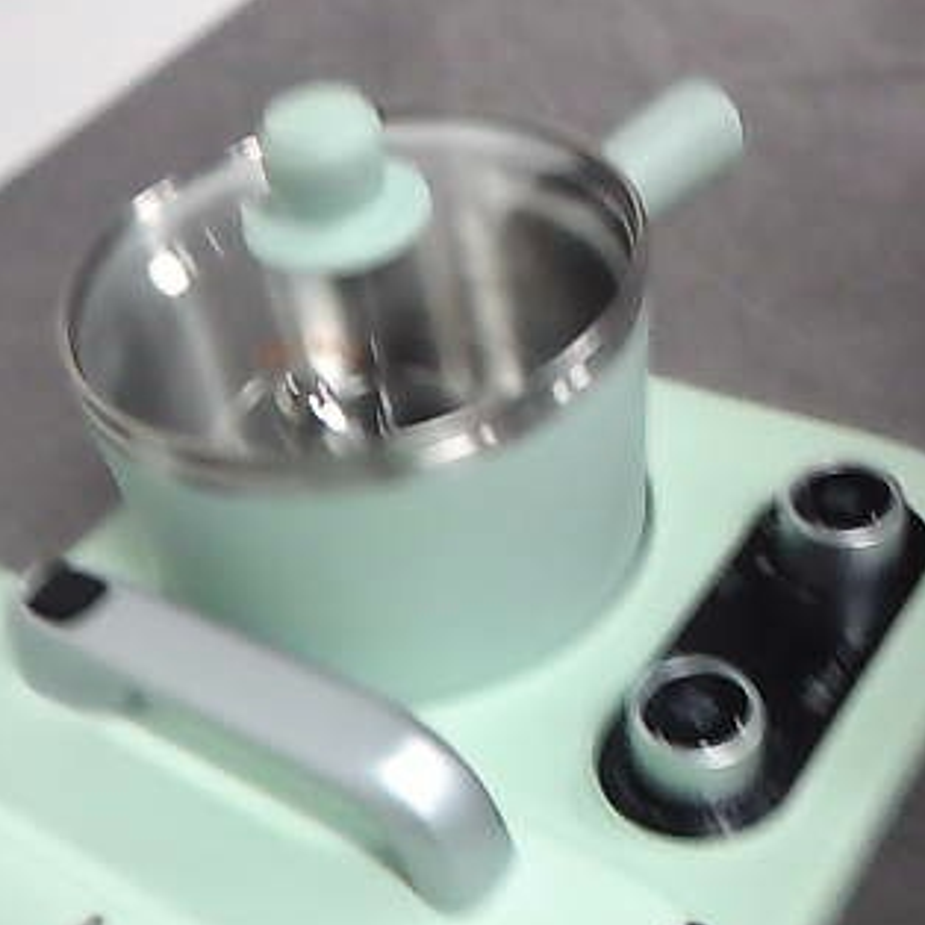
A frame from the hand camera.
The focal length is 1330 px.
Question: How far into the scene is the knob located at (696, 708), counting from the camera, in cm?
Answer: 32.8 cm

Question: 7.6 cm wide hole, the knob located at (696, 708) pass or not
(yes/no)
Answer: Yes

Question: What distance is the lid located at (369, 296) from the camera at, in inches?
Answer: 13.6 in

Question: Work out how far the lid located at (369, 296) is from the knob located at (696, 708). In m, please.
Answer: 0.134 m

